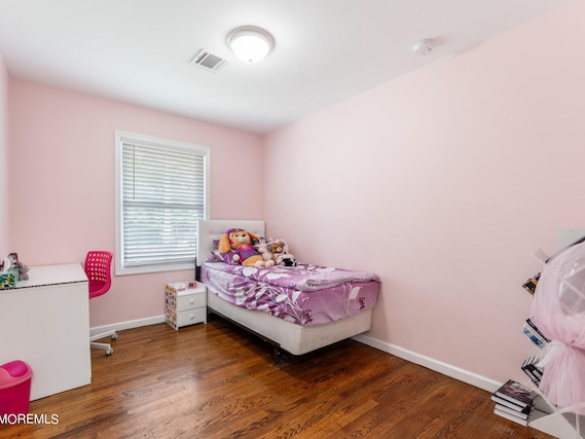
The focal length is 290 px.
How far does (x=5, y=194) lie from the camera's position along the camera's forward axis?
2388 millimetres

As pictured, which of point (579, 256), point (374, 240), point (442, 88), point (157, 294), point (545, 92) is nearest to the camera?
point (579, 256)

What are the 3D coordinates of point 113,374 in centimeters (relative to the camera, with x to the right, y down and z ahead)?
(-139, 121, 222)

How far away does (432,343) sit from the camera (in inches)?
96.2

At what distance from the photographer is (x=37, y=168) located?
271 cm

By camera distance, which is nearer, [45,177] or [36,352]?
[36,352]

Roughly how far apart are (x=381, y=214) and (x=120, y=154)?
9.37ft

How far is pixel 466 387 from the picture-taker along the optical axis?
2.18 meters

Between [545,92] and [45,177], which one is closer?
[545,92]

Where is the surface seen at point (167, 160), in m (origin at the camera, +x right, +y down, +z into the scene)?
(-1.54, -0.72, 3.52)

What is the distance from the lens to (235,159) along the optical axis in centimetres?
410

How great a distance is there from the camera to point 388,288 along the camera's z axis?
2.75 meters

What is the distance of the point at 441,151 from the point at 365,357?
1896 millimetres

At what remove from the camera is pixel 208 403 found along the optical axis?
1902 mm

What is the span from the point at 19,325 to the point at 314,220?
2.73m

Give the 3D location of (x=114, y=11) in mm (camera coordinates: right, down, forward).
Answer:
(-1133, -1321, 1817)

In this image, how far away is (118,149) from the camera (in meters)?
3.14

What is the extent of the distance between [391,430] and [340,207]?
201 cm

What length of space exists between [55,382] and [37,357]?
22 centimetres

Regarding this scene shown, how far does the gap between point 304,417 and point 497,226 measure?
1834mm

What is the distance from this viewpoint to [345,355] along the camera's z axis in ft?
8.81

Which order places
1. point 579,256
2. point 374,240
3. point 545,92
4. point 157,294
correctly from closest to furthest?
point 579,256, point 545,92, point 374,240, point 157,294

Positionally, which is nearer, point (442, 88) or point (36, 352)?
point (36, 352)
